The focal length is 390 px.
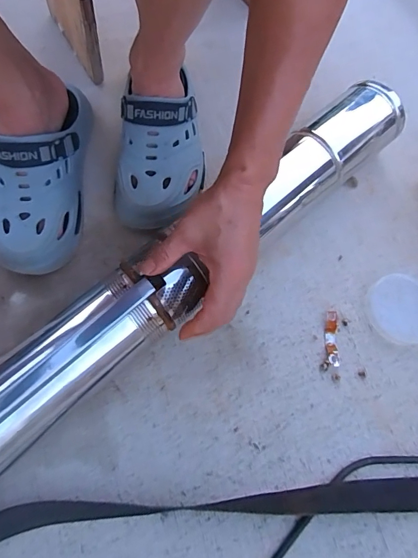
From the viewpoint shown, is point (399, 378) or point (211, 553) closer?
point (211, 553)

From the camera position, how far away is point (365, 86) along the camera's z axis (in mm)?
482

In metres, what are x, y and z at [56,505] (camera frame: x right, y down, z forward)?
(-0.146, 0.210, 0.408)

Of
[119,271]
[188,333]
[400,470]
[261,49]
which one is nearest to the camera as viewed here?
[261,49]

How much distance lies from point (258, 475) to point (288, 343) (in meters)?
0.136

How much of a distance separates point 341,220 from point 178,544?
397 millimetres

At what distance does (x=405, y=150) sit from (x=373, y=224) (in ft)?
0.444

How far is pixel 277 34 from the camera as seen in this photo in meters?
0.269

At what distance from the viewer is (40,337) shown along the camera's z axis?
1.259 ft

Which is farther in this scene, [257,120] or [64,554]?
[64,554]

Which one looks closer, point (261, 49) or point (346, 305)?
point (261, 49)

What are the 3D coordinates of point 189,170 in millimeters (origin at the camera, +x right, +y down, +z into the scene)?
(-25, -137, 468)

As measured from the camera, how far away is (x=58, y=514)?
0.405m

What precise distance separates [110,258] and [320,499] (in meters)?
0.342

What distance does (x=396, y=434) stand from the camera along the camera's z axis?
456mm

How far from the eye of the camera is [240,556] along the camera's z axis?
42.0 cm

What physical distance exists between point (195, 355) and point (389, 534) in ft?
0.840

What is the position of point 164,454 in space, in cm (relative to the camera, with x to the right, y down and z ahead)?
(-4.6, 17.3, 43.2)

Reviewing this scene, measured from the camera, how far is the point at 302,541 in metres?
0.426

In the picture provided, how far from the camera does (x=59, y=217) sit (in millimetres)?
437

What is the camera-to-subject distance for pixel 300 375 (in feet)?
1.519

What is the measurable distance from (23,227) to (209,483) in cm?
33.0

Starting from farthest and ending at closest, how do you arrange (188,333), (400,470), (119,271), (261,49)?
(400,470), (119,271), (188,333), (261,49)
